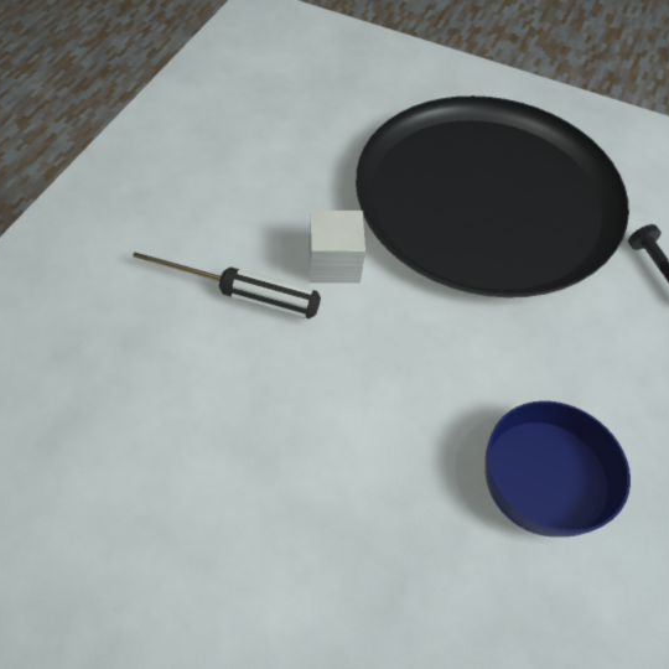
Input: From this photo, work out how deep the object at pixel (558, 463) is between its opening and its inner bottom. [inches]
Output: around 0.7 inches
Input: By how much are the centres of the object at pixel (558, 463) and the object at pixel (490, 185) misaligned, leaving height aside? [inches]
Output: around 7.9 inches
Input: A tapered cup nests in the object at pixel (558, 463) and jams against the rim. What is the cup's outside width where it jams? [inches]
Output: around 2.7 inches
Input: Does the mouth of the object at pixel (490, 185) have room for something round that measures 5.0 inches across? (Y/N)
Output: Y
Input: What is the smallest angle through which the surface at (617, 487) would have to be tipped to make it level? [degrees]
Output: around 81 degrees
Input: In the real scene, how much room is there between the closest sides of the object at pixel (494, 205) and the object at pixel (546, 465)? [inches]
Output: around 3.0 inches
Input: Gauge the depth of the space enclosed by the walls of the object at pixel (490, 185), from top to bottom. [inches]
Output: around 0.5 inches
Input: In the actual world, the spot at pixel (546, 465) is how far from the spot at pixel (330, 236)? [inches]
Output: around 7.1 inches
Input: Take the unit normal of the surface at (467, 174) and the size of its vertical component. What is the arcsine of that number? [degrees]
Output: around 90 degrees
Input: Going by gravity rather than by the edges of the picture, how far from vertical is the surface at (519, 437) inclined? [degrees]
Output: around 90 degrees
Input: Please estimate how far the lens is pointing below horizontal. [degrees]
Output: around 58 degrees
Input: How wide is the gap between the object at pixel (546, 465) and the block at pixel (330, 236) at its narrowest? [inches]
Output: around 4.9 inches
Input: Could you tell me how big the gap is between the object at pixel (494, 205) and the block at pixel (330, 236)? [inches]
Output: around 0.3 inches
